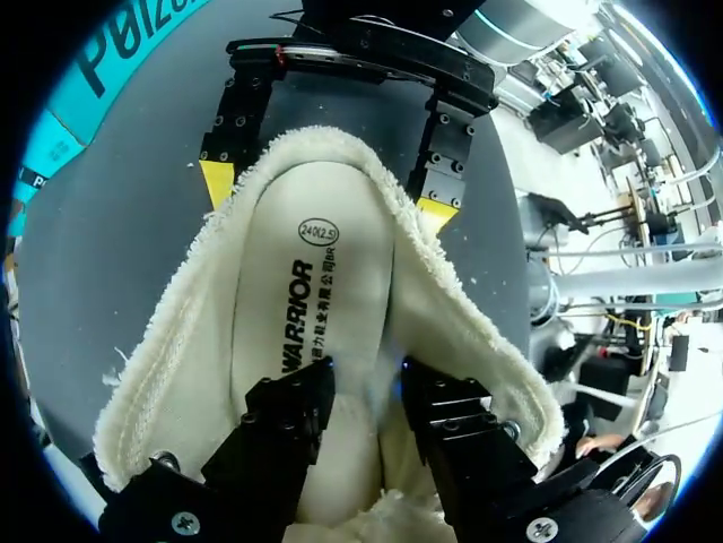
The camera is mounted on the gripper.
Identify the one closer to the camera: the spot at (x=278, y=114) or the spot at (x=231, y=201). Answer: The spot at (x=231, y=201) is closer.
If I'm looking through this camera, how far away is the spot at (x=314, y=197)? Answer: Roughly 0.098 m from the viewpoint.
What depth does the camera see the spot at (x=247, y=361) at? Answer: Close to 0.092 m.
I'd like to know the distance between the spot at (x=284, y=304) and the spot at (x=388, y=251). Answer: Approximately 0.051 m.
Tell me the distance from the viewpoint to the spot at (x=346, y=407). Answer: The spot at (x=346, y=407) sits about 0.100 m away.
